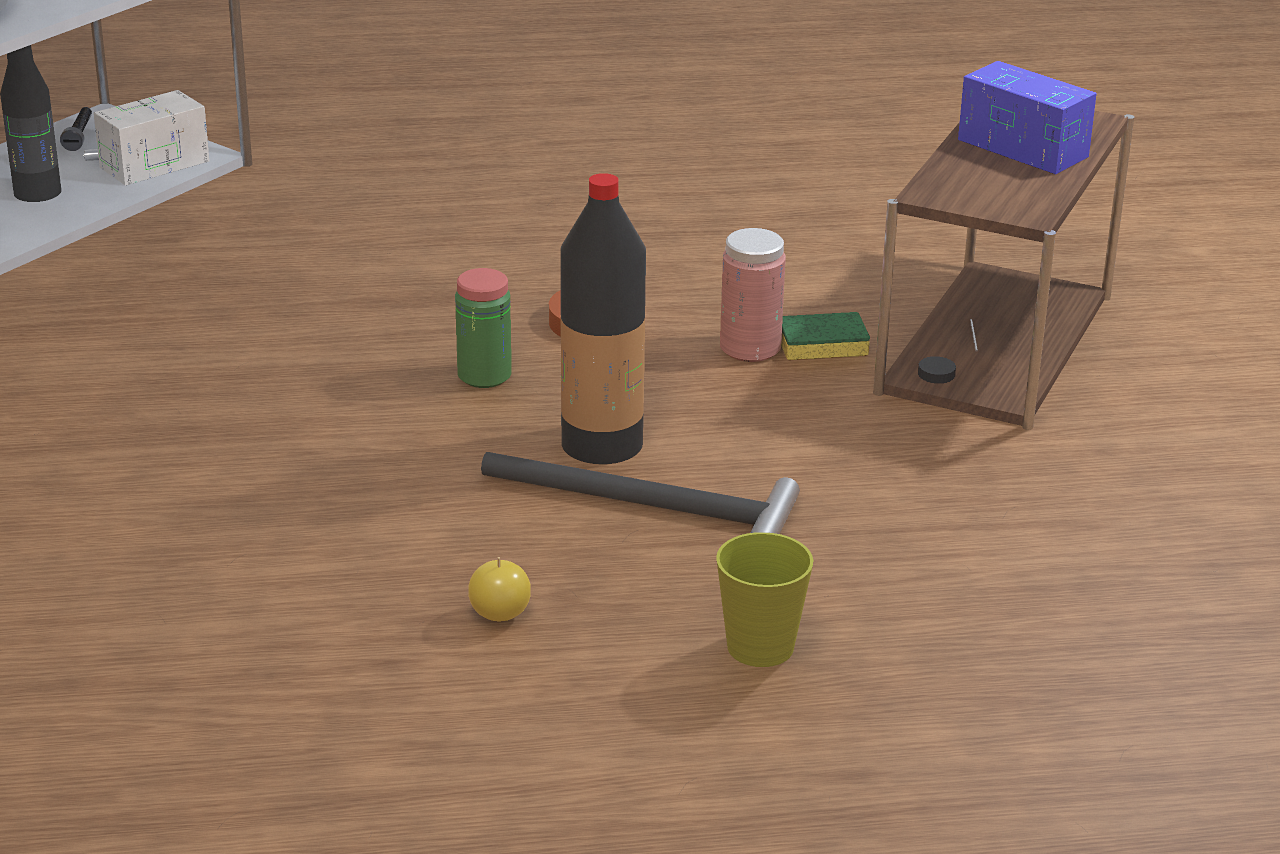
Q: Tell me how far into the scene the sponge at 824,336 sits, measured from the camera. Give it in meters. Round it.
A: 2.7 m
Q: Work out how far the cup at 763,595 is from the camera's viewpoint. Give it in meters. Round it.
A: 2.1 m
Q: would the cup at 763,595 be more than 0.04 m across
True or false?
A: True
